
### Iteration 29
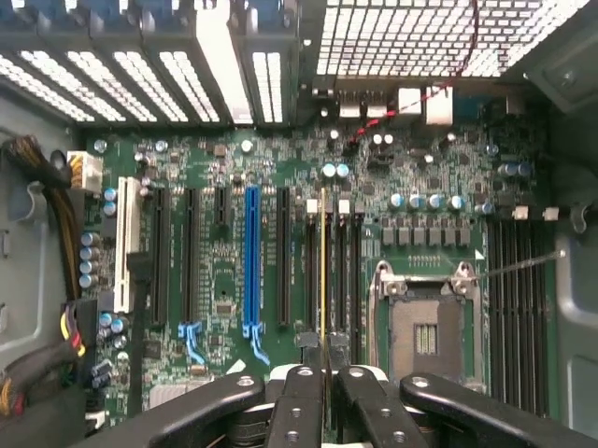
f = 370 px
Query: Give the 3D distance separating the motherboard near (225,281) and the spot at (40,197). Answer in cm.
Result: 11.8 centimetres

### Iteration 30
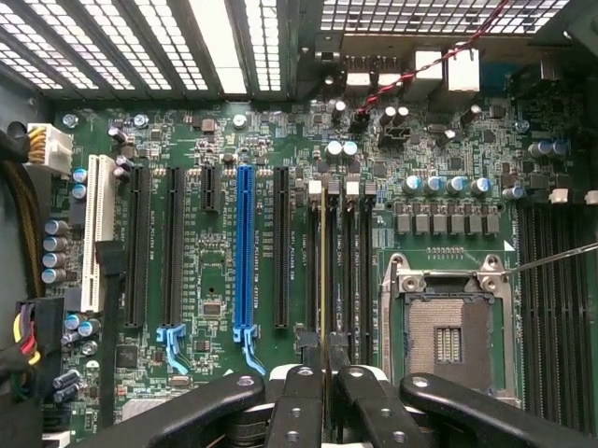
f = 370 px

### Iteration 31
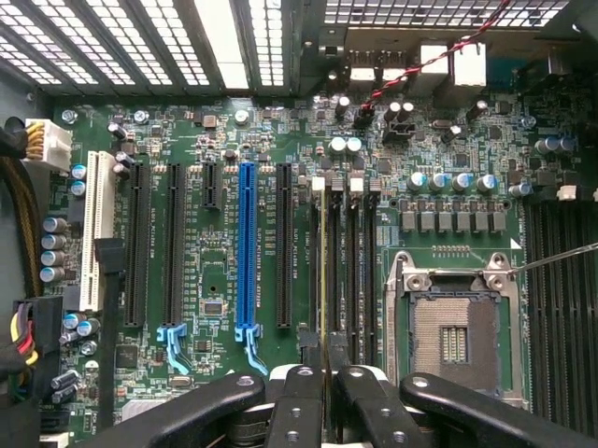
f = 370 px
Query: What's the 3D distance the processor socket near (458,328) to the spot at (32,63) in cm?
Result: 26.3 centimetres
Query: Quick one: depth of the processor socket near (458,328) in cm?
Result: 20.6 centimetres
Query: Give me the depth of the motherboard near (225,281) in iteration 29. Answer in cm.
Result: 24.7 centimetres

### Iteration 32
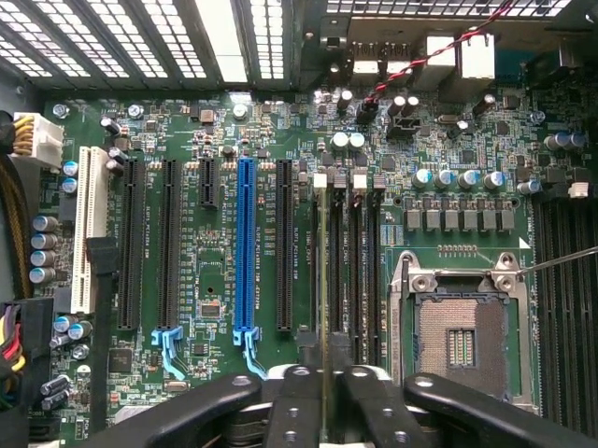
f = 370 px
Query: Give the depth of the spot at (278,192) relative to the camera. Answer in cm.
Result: 19.9 centimetres
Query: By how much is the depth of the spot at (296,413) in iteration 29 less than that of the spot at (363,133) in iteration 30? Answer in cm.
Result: 13.6 centimetres
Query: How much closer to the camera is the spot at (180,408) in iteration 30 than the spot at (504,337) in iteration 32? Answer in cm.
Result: 11.1 centimetres
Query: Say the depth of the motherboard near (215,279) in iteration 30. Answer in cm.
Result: 21.1 centimetres
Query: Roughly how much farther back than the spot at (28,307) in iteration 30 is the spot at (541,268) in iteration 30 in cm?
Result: 3.1 centimetres
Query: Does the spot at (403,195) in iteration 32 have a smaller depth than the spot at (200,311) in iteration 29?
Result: yep
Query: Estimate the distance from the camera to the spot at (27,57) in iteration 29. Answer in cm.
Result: 16.1 centimetres
